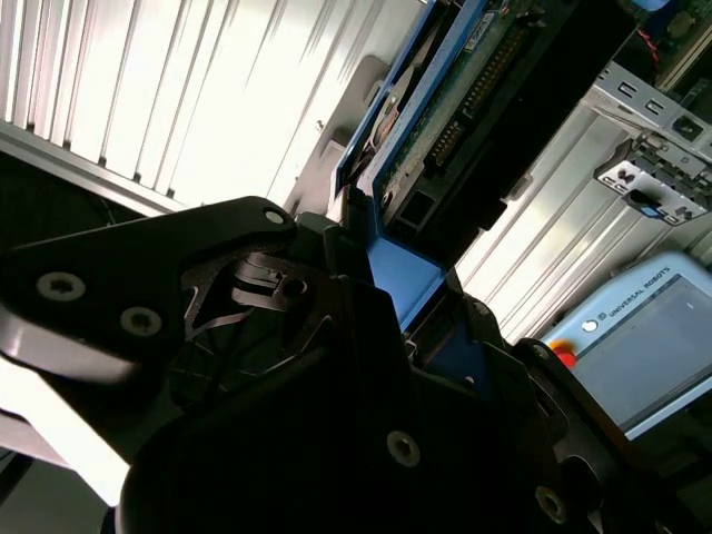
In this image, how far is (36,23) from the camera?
1.386 feet

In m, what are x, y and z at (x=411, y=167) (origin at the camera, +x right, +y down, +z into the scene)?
(0.018, -0.031, 0.139)

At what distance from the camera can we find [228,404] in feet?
0.222

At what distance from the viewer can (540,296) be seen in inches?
21.72

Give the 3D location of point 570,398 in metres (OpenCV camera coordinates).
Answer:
(0.054, 0.034, 0.110)

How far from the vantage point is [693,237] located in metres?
0.501

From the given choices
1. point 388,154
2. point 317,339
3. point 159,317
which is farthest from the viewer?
point 388,154

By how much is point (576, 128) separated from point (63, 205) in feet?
5.083

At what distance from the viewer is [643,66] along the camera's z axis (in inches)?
10.63

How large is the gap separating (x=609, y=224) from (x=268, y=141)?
0.394 metres

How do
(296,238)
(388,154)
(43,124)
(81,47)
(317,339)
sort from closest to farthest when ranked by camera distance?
(317,339) → (296,238) → (388,154) → (81,47) → (43,124)

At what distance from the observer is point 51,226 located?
147.7 centimetres

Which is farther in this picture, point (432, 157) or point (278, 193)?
point (278, 193)

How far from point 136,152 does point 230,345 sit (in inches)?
42.08

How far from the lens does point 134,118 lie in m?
0.464

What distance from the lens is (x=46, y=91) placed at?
1.489 feet

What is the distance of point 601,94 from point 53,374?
32.0 cm

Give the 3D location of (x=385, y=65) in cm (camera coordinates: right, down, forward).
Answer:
(3.0, -19.2, 42.1)

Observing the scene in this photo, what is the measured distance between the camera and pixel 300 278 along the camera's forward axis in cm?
11.3

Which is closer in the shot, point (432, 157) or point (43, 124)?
point (432, 157)

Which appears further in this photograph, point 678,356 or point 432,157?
point 678,356

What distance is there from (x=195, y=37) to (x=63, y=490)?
1117 millimetres

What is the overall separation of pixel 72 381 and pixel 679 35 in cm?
50.3
